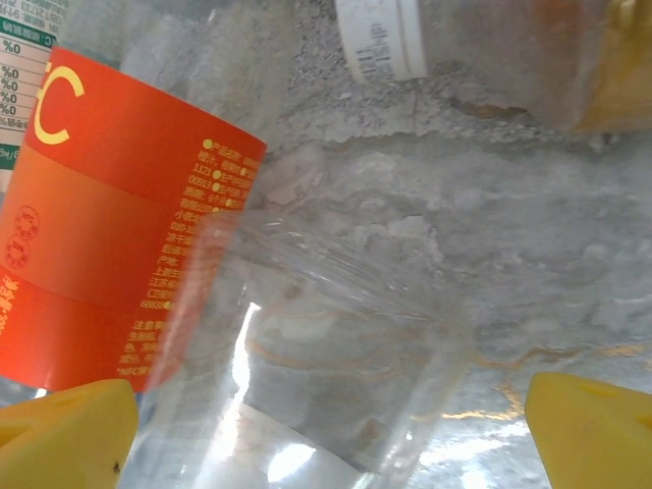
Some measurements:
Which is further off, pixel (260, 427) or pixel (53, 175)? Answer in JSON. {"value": "pixel (260, 427)"}
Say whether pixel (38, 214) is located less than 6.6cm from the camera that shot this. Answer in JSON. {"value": false}
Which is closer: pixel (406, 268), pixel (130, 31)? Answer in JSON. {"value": "pixel (406, 268)"}
